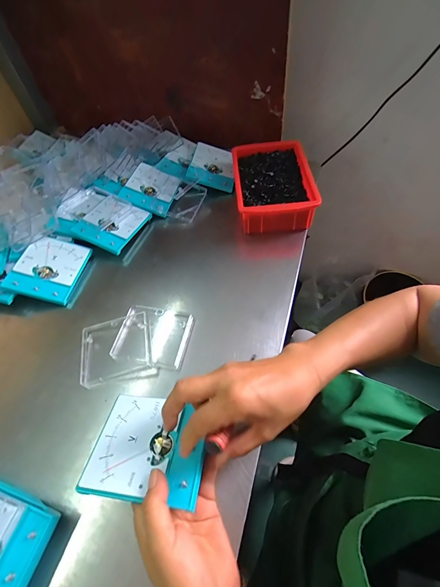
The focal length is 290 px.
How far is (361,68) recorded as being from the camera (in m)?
0.714

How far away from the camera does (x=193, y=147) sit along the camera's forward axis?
62.7cm

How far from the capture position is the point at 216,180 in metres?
0.585

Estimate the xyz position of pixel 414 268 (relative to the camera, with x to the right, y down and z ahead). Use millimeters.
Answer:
(792, -103, 1171)

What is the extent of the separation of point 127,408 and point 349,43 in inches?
33.26

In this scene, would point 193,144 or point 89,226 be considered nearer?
point 89,226

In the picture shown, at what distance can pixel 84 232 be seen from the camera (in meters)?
0.505

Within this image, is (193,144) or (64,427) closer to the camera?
(64,427)

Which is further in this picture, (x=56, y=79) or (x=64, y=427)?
(x=56, y=79)

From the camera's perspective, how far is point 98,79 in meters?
0.620

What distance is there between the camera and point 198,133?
25.57 inches

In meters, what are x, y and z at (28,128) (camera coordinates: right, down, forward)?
(-0.451, -0.388, 0.677)

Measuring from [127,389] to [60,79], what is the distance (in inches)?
27.72

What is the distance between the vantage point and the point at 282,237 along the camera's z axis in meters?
0.516

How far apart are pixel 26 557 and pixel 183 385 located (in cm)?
21.9

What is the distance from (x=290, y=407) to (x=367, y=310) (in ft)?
0.510

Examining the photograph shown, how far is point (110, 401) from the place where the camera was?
36.9 centimetres

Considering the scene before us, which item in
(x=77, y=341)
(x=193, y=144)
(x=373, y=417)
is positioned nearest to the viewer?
(x=77, y=341)

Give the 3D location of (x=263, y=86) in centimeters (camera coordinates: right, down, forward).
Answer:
(8.1, -38.5, 53.7)

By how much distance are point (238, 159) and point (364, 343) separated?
43.0 cm

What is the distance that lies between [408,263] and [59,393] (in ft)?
4.148

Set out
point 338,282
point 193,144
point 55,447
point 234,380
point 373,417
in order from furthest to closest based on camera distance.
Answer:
point 338,282
point 193,144
point 373,417
point 55,447
point 234,380

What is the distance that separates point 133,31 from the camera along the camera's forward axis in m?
0.522
